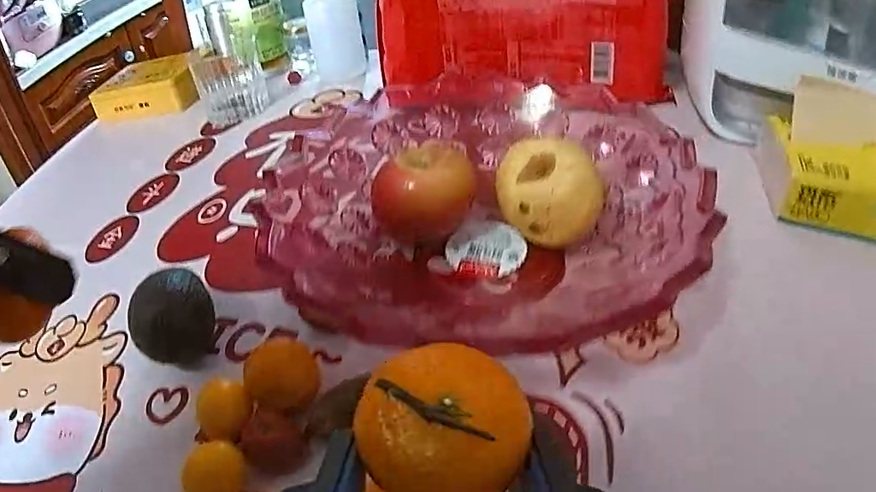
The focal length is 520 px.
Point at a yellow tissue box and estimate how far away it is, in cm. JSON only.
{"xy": [860, 190], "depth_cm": 29.6}
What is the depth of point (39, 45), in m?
1.008
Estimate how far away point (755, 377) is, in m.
0.261
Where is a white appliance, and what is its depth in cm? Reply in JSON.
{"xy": [822, 2], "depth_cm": 29.4}
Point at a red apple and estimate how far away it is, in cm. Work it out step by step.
Location: (423, 190)
Edges: (370, 192), (474, 192)
Apparent span = 474 - 370 = 104 px
Physical span ≈ 6.6 cm
Depth = focal length * physical span / apparent span = 520 * 6.6 / 104 = 33.0 cm
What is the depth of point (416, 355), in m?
0.115
